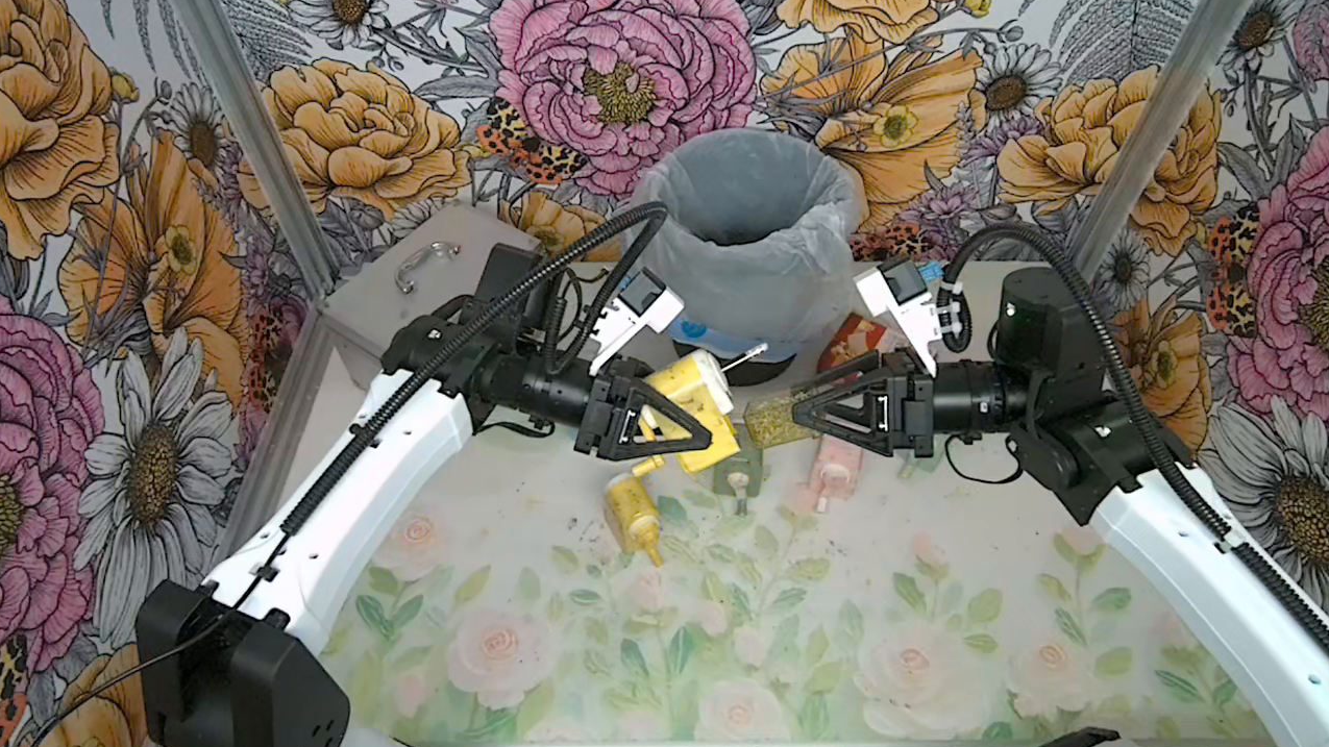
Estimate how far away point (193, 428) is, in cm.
94.1
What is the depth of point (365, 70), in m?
1.011
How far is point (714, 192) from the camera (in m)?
1.070
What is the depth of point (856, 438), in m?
0.604
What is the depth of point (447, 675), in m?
0.851
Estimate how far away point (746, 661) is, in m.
0.863
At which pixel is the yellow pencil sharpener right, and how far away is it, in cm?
(634, 516), 88.3 cm
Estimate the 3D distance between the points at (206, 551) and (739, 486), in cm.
66.0
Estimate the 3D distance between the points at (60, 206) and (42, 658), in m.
0.411
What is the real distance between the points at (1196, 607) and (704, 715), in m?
0.504
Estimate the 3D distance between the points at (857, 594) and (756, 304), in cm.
35.5
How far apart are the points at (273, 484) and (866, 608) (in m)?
0.753
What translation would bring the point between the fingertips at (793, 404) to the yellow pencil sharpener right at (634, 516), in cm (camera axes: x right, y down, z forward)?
-14.1, 14.3, 24.0
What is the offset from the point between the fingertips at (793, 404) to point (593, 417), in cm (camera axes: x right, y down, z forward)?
-15.9, 0.7, -3.6
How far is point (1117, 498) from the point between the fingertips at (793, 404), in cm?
23.6
